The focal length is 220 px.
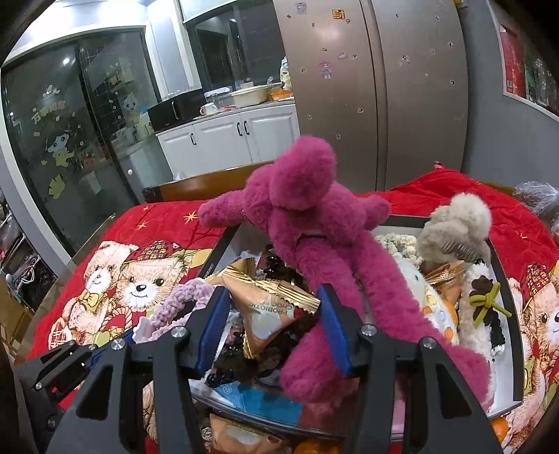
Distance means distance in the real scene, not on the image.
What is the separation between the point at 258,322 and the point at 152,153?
222.3 cm

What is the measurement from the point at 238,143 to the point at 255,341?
161.8 centimetres

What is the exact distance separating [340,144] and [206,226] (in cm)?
93.5

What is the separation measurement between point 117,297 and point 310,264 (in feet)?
0.940

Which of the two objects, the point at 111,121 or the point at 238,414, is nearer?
the point at 238,414

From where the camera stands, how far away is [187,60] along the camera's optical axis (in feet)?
4.577

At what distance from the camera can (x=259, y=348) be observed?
0.117m

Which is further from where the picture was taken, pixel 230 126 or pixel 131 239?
pixel 230 126

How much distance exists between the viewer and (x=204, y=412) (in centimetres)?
12.8

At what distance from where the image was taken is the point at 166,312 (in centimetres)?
13.5

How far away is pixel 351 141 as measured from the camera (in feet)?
3.048

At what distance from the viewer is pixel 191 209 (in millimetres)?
375

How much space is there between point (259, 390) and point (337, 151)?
3.478ft

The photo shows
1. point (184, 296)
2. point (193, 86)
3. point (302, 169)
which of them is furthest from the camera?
point (193, 86)

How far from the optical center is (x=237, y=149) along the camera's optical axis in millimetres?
1557

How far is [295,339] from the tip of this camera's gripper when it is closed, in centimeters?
3.8

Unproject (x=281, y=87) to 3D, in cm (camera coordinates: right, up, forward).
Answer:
(5.5, 108.6, 132.9)

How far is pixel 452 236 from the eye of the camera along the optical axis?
139 mm

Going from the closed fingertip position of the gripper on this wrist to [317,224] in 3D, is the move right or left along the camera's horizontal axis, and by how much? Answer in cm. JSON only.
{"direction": "right", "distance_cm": 2.4}

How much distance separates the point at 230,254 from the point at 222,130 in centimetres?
151.3

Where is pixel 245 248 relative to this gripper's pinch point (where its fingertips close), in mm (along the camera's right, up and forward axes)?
(-37, 18, 136)

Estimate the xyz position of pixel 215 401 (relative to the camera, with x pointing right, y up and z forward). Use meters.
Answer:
(-0.044, -0.127, 0.122)

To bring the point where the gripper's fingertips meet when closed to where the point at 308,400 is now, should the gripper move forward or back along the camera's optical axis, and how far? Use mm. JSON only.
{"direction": "back", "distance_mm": 52}

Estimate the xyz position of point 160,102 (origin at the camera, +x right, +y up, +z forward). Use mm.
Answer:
(-1164, 1346, 1666)

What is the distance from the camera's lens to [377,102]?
75.6 cm

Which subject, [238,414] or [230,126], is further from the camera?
[230,126]

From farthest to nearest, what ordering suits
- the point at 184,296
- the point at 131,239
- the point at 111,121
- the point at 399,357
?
1. the point at 111,121
2. the point at 131,239
3. the point at 184,296
4. the point at 399,357
